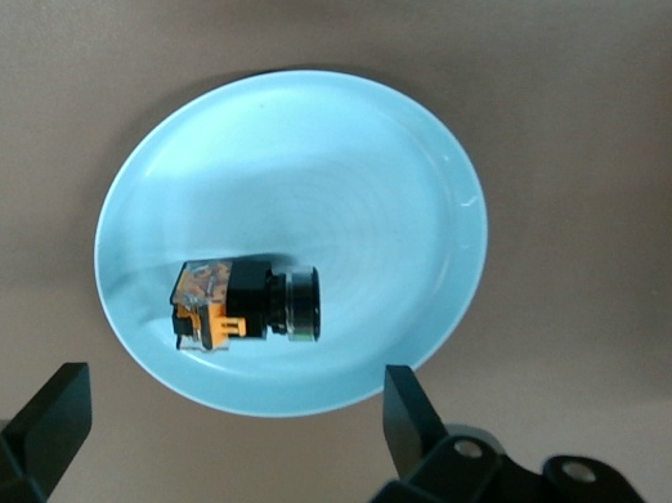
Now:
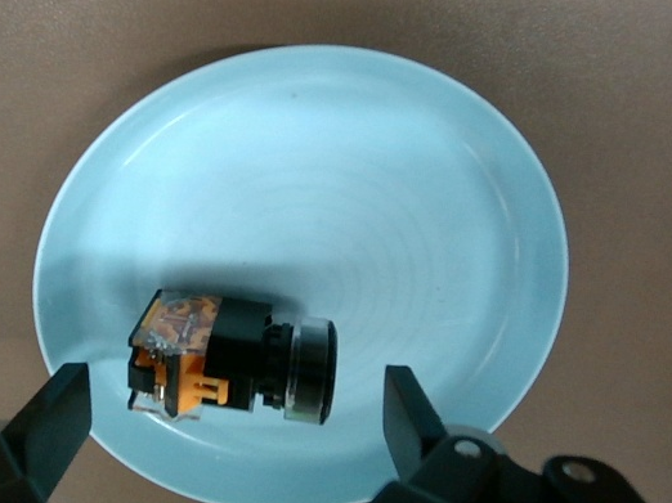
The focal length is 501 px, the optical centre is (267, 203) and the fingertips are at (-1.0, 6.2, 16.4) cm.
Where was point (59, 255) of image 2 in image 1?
[109, 247]
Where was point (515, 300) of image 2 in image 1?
[453, 235]
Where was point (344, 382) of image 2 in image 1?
[335, 312]
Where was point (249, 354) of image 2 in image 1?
[257, 298]
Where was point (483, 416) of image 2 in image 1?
[441, 325]
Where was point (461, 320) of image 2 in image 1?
[416, 255]
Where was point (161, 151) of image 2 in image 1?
[172, 160]
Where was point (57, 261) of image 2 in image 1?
[108, 252]
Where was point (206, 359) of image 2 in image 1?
[226, 306]
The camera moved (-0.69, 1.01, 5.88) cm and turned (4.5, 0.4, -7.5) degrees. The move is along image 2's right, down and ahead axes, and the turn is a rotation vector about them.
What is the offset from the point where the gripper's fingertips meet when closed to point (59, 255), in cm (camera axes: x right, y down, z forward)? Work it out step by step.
Same point in image 1: (109, 247)
Lens distortion: small
Corrected for the turn = (109, 247) rotated by (-4.5, -0.4, 7.5) degrees = (97, 265)
Shift in x = 97 - 59 = 38 px
Pixels from centre = 97 - 267 = -170 px
Depth = (focal length * move right - pixels from centre * move ahead) / shift = (501 * (-0.69) - (-170) * 5.88) / 38 = (-345.69 - (-999.6)) / 38 = 653.91 / 38 = 17.2 cm
Right of the camera = (x - centre x) * depth / focal length = (59 - 267) * 17.2 / 501 = -7.1 cm
Down from the camera = (y - centre y) * depth / focal length = (255 - 203) * 17.2 / 501 = 1.8 cm
From the fingertips = (right, down, depth) - fingertips = (-7.1, 1.8, 17.2) - (-1.0, 6.2, 16.4) = (-6.1, -4.4, 0.8) cm
If I closed now, would that point be between the fingertips? no
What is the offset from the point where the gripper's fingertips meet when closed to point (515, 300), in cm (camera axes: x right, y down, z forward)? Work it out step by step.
Same point in image 1: (453, 235)
Lens distortion: small
Corrected for the turn = (453, 235) rotated by (-4.5, -0.4, 7.5) degrees = (442, 299)
Shift in x = 442 - 515 = -73 px
Pixels from centre = 442 - 267 = 175 px
Depth = (focal length * move right - pixels from centre * move ahead) / shift = (501 * (-0.69) - 175 * 5.88) / (-73) = (-345.69 - 1029) / (-73) = -1374.69 / (-73) = 18.8 cm
Right of the camera = (x - centre x) * depth / focal length = (515 - 267) * 18.8 / 501 = 9.3 cm
Down from the camera = (y - centre y) * depth / focal length = (300 - 203) * 18.8 / 501 = 3.6 cm
From the fingertips = (right, down, depth) - fingertips = (9.3, 3.6, 18.8) - (-1.0, 6.2, 16.4) = (10.3, -2.6, 2.4) cm
If I closed now, would that point be between the fingertips? no
